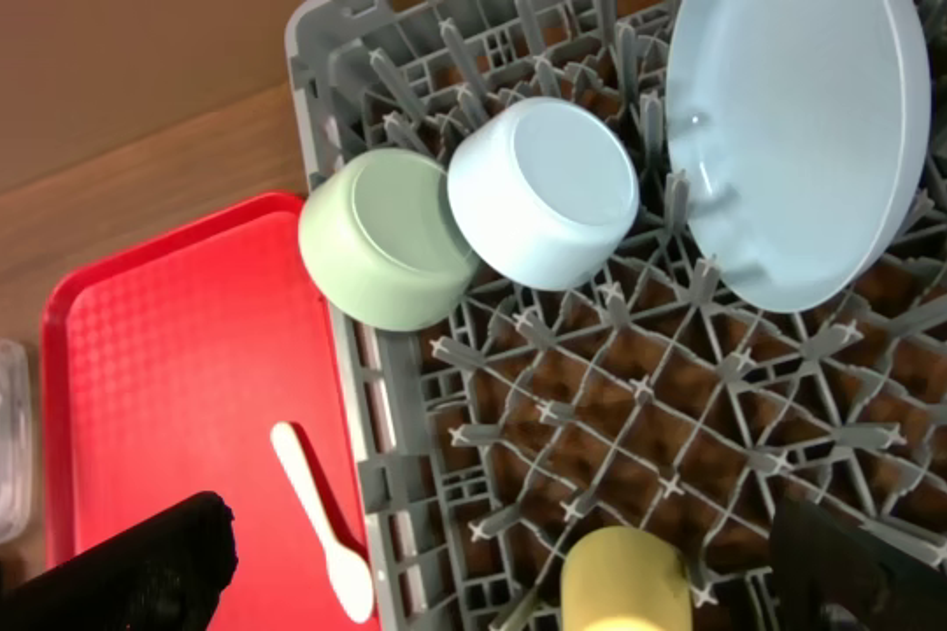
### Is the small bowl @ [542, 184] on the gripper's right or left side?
Right

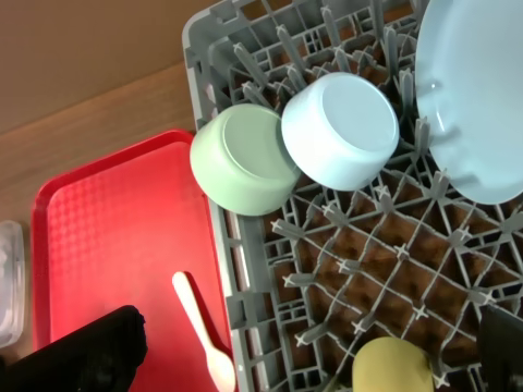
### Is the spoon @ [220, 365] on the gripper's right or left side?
Left

